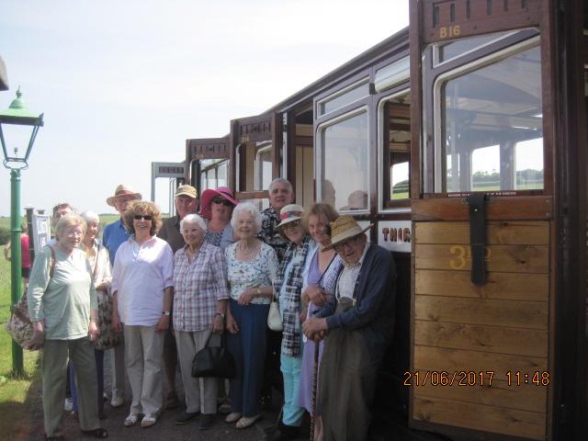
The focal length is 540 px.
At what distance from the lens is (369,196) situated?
3865 millimetres

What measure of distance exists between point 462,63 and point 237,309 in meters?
2.26

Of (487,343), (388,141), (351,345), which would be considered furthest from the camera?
(388,141)

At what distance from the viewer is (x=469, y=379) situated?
8.53ft

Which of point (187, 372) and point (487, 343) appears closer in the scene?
point (487, 343)

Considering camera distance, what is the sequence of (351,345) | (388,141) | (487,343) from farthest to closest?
(388,141) → (351,345) → (487,343)

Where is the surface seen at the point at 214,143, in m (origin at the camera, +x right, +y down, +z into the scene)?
(-1.06, -1.02, 7.22)

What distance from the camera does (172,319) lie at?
13.8 feet

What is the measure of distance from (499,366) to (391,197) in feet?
4.88

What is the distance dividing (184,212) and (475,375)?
309 centimetres

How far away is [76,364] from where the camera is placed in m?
3.79

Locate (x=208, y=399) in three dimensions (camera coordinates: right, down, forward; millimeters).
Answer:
(-635, 1321, 4020)

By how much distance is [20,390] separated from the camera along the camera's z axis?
5070 millimetres

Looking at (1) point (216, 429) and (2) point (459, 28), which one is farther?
(1) point (216, 429)

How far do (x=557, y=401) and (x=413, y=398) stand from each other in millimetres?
668

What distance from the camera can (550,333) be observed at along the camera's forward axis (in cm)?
240

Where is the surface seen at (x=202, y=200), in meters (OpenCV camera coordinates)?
(-0.80, -0.17, 4.78)

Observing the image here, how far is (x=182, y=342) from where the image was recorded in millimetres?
4039

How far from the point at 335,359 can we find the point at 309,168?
149 inches

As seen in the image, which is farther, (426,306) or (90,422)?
(90,422)

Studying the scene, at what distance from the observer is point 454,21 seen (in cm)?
268

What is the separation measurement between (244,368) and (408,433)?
4.39ft

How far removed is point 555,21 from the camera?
241 centimetres
